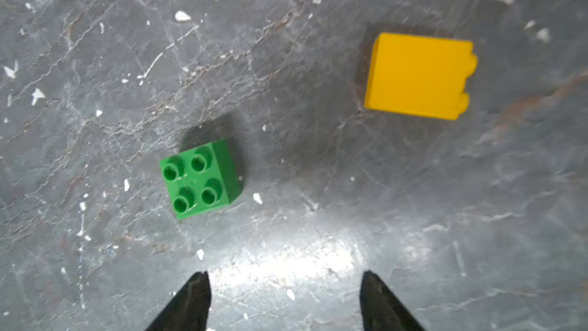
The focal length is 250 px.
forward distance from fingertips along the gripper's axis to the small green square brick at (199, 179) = 4.2 centimeters
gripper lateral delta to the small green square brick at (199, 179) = left: 4.5 centimeters
